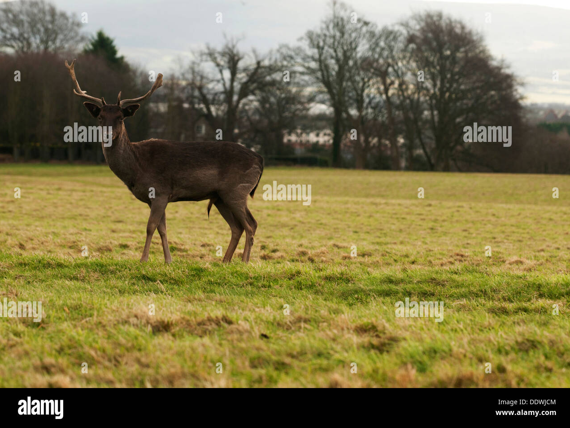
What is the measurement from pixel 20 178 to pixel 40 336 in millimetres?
37243

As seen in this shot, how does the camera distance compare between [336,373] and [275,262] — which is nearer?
[336,373]

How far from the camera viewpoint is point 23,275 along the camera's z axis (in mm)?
7607

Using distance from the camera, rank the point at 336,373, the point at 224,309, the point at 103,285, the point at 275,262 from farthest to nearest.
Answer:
the point at 275,262 > the point at 103,285 > the point at 224,309 > the point at 336,373

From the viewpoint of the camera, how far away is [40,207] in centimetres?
2171

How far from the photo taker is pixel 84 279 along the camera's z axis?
292 inches

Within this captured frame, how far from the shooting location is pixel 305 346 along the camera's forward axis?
14.6 ft

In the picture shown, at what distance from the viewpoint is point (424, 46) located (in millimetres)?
56384

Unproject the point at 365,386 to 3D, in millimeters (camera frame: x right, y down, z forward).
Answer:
(556, 1193, 3748)

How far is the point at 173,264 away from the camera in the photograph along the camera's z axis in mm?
8147

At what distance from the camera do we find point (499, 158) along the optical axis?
199ft

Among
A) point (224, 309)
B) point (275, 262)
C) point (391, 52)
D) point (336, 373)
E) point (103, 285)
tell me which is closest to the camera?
point (336, 373)

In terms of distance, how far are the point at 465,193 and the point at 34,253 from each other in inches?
1226

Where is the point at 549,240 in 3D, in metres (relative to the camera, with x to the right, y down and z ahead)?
(8.16, 0.80, 16.69)

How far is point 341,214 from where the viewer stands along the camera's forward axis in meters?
23.0

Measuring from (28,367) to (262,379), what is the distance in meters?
1.79

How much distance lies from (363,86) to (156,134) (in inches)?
1046

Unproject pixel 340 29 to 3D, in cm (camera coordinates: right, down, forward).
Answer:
(616, -2060, 6045)

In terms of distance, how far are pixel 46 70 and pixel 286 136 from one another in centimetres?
2853

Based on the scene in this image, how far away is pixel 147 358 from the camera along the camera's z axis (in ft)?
13.7

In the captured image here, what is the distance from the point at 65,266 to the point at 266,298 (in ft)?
11.1

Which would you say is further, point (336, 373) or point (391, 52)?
point (391, 52)

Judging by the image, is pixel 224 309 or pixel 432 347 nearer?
pixel 432 347
